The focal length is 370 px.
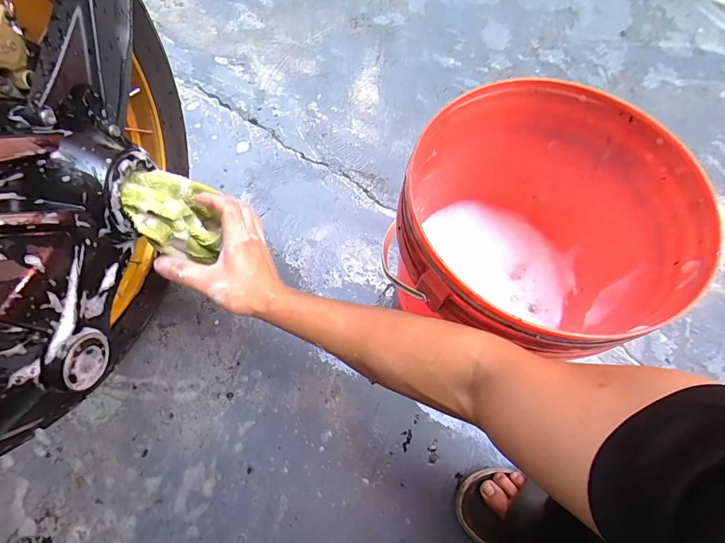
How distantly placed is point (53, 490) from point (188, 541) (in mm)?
231

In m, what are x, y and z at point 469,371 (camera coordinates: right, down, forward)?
(0.086, 0.080, 0.297)

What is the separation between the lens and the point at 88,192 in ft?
1.090

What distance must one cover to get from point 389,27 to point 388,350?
0.990 meters

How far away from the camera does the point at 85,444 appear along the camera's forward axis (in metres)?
0.598

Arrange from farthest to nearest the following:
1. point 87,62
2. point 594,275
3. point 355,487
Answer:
point 355,487 > point 594,275 > point 87,62

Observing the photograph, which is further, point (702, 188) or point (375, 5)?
point (375, 5)

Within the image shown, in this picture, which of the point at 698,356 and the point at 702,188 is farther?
the point at 698,356

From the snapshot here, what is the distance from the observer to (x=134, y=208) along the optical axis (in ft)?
1.173

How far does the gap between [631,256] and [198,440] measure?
0.681 meters

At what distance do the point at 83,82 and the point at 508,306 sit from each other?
595 millimetres

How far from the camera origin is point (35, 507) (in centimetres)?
56.6

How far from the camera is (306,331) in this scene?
15.11 inches

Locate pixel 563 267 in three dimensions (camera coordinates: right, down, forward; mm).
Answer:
(314, -6, 580)

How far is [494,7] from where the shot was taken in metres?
1.022

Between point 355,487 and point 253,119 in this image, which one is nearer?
point 355,487

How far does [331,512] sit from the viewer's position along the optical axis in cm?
56.7

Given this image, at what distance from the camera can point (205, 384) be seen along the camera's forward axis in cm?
63.5

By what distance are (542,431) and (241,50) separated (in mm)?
1083

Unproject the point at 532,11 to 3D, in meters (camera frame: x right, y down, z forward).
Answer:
(0.464, -0.711, 1.012)

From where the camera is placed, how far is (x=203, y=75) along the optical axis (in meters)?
0.923

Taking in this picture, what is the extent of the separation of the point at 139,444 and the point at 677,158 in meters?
0.823

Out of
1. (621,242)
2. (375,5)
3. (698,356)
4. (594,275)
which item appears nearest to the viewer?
(621,242)
